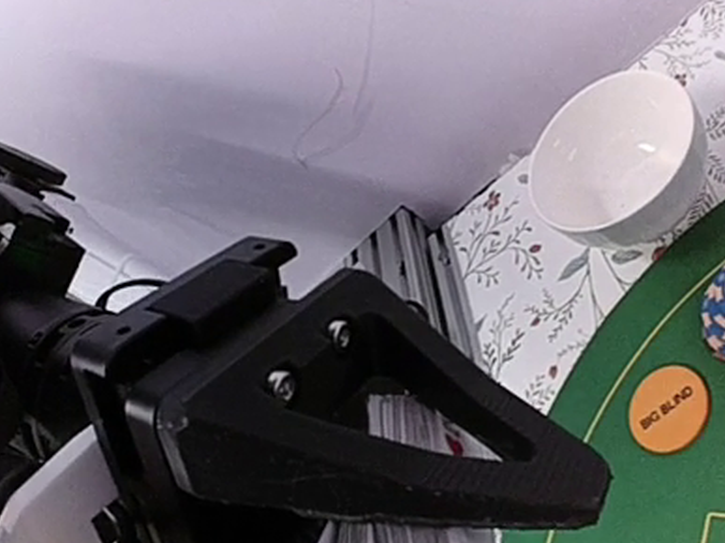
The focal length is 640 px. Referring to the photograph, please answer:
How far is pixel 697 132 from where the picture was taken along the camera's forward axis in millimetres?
316

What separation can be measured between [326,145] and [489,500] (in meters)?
0.507

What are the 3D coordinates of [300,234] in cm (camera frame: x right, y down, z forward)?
(-6.4, -3.8, 65.9)

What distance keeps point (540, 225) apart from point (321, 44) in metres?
0.232

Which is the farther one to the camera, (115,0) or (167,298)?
(115,0)

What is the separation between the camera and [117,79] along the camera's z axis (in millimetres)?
517

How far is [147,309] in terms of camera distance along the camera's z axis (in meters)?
0.129

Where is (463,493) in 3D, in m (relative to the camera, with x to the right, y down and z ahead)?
(0.017, 0.037, 0.102)

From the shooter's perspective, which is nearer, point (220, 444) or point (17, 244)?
point (220, 444)

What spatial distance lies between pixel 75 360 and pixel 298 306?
1.92 inches

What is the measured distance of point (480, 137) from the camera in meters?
0.582

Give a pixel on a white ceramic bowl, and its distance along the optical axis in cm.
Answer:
[615, 158], 38.9 cm

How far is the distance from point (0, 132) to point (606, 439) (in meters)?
0.572

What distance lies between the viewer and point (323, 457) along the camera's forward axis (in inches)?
4.10

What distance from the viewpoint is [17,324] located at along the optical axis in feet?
0.582

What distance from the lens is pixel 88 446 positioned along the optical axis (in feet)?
0.423

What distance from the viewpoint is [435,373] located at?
0.132 meters

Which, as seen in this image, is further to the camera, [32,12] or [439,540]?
[32,12]
